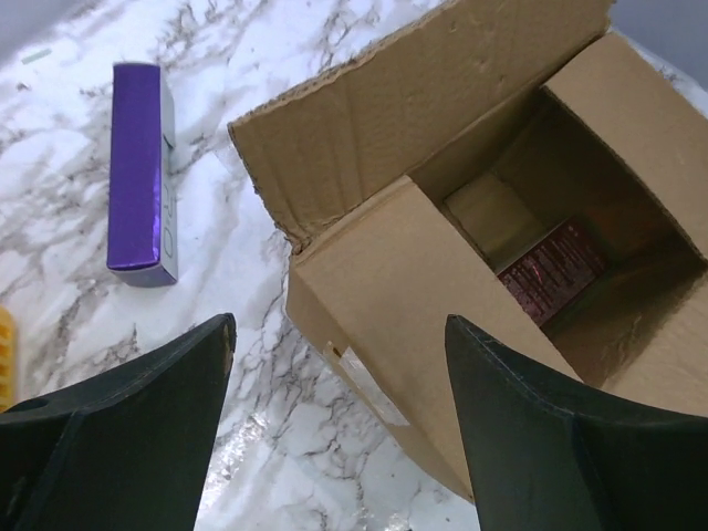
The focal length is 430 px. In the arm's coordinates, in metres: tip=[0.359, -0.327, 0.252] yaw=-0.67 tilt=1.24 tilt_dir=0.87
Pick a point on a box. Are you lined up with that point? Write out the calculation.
Box: at (141, 193)
Spot straight below the gripper: (323, 390)
Offset right in the image ≈ -0.147 m
Offset up in the image ≈ 0.141 m
Image right, in the arm's axes = (cos(yaw), sin(yaw)) = (cos(-0.67), sin(-0.67)) = (0.784, -0.621)
Image up, in the arm's axes = (-sin(yaw), cos(yaw)) = (0.621, 0.784)
Move = offset right · image right + offset up · image up = -0.147 · (0.784, -0.621) + 0.141 · (0.621, 0.784) = (-0.028, 0.202) m
Goal = tip + move = (0.359, -0.327) + (-0.028, 0.202) = (0.331, -0.125) m
Length of the move = √((-0.028)² + 0.202²) = 0.204 m
Lined up (within 0.02 m)? 0.204 ≥ 0.02, so no
